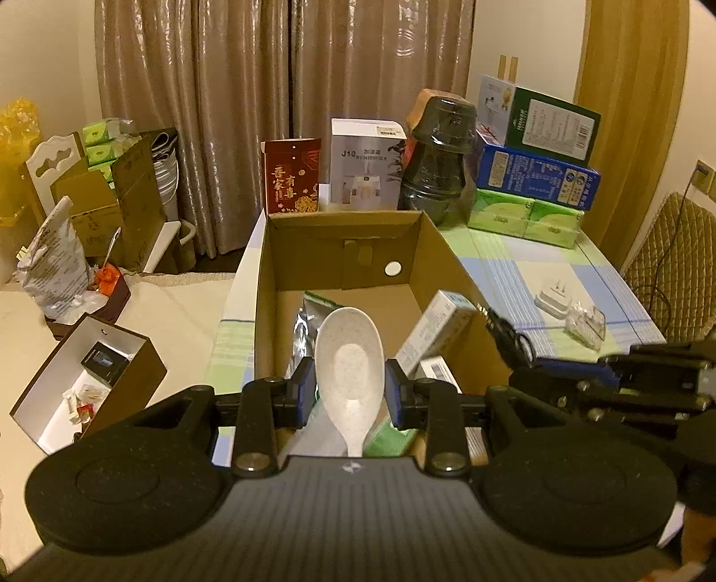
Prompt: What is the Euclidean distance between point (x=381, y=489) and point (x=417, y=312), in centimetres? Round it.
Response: 43

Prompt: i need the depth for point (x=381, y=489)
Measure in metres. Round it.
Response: 0.05

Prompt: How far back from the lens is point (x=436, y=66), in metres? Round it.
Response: 1.27

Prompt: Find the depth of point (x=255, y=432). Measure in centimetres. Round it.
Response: 7

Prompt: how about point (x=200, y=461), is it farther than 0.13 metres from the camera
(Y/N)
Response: N

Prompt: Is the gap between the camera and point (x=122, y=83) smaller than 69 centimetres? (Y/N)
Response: N

